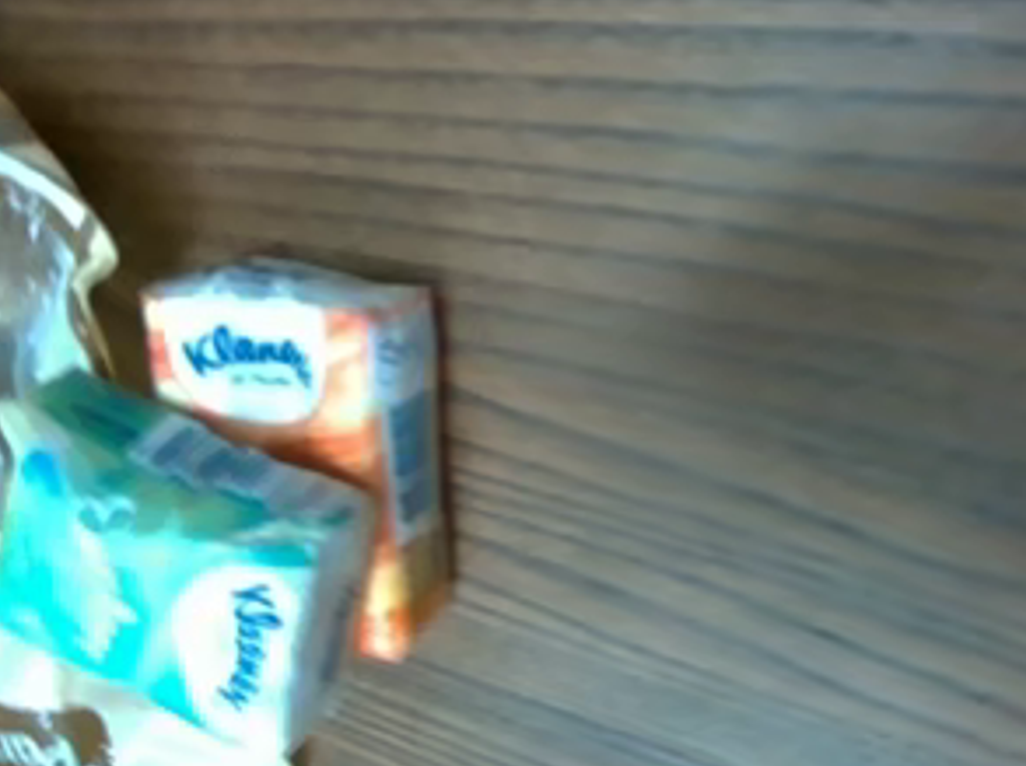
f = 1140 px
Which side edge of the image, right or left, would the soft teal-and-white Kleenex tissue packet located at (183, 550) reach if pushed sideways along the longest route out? Right.
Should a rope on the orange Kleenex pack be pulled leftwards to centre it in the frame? No.
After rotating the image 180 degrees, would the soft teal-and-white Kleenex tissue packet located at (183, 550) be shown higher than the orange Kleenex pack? Yes.
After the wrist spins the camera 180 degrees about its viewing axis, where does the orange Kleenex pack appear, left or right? Right.
